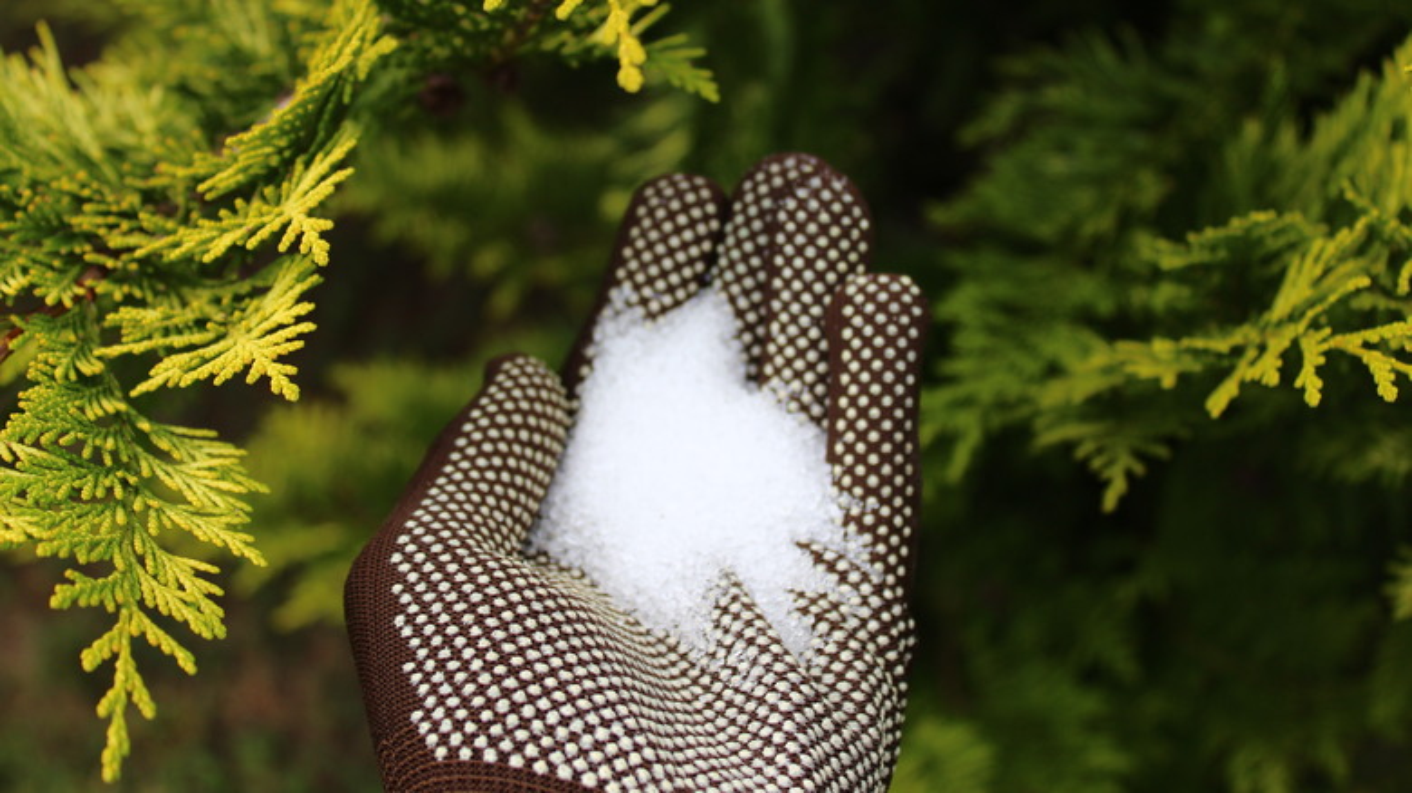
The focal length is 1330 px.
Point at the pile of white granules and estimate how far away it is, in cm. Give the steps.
Location: (688, 477)
Endpoints: (620, 310), (797, 654)
Apparent span = √((797 - 620)² + (654 - 310)²) = 387 px
Actual span ≈ 9.0 cm
Depth = focal length · actual span / apparent span = 1330 · 9.0 / 387 = 30.9 cm
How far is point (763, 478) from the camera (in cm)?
30.6
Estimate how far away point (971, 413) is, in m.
0.36
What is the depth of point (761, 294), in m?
0.32
